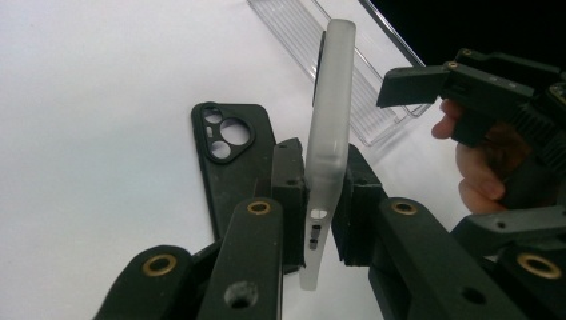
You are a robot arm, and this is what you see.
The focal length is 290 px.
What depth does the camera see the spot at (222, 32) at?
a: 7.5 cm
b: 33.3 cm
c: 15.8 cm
b: 33.3 cm
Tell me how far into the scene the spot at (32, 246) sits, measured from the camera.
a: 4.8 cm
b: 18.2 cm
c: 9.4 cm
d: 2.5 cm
b: 18.2 cm
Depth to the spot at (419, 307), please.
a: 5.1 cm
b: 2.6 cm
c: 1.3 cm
a: 5.1 cm
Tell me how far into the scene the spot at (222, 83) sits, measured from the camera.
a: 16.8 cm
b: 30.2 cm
b: 30.2 cm
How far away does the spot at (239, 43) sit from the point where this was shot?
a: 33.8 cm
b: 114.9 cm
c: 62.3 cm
a: 33.8 cm
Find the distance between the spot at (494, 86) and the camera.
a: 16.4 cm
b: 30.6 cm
a: 16.4 cm
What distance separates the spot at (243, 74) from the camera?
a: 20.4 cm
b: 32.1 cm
b: 32.1 cm
